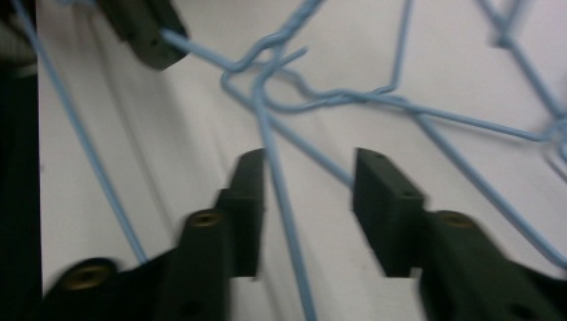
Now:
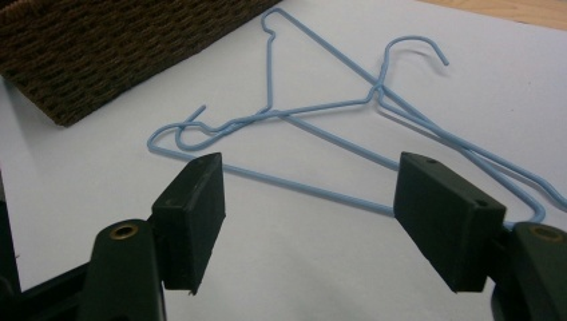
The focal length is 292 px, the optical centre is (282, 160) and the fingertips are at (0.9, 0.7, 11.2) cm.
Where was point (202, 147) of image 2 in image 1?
[291, 112]
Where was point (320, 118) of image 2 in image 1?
[461, 134]
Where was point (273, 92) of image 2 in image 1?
[402, 68]
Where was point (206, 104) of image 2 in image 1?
[309, 47]
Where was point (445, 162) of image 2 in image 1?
out of view
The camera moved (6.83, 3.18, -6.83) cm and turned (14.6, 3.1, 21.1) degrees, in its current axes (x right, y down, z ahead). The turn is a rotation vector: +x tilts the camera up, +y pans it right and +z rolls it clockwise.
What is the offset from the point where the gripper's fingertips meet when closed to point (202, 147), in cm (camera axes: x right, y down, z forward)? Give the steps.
Match in image 1: (291, 112)
Lens distortion: small
Without the rotation = (291, 112) rotated by (-14.6, -3.1, -21.1) degrees = (271, 188)
Parallax in x = 271 - 202 = 69 px
Pixels from centre = 271 - 282 = -11 px
Depth = (focal length × move right - pixels from centre × move ahead) / parallax = (292 × 6.83 - (-11) × (-6.83)) / 69 = (1994.36 - 75.13) / 69 = 1919.23 / 69 = 27.8 cm
Right of the camera = (x - centre x) × depth / focal length = (202 - 282) × 27.8 / 292 = -7.6 cm
Down from the camera = (y - centre y) × depth / focal length = (147 - 160) × 27.8 / 292 = -1.2 cm
Offset = (right, down, depth) - fingertips = (-7.6, -1.2, 27.8) - (0.9, 0.7, 11.2) = (-8.5, -1.9, 16.6) cm
Between the fingers? no
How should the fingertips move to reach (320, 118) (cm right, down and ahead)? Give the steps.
Match in image 1: (461, 134)
Lens distortion: small
Without the rotation = (461, 134) rotated by (-14.6, -3.1, -21.1) degrees = (430, 149)
Parallax in x = 430 - 320 = 110 px
Pixels from centre = 430 - 282 = 148 px
Depth = (focal length × move right - pixels from centre × move ahead) / parallax = (292 × 6.83 - 148 × (-6.83)) / 110 = (1994.36 - (-1010.84)) / 110 = 3005.2 / 110 = 27.3 cm
Right of the camera = (x - centre x) × depth / focal length = (320 - 282) × 27.3 / 292 = 3.6 cm
Down from the camera = (y - centre y) × depth / focal length = (118 - 160) × 27.3 / 292 = -3.9 cm
Offset = (right, down, depth) - fingertips = (3.6, -3.9, 27.3) - (0.9, 0.7, 11.2) = (2.7, -4.6, 16.1) cm
Between the fingers? no
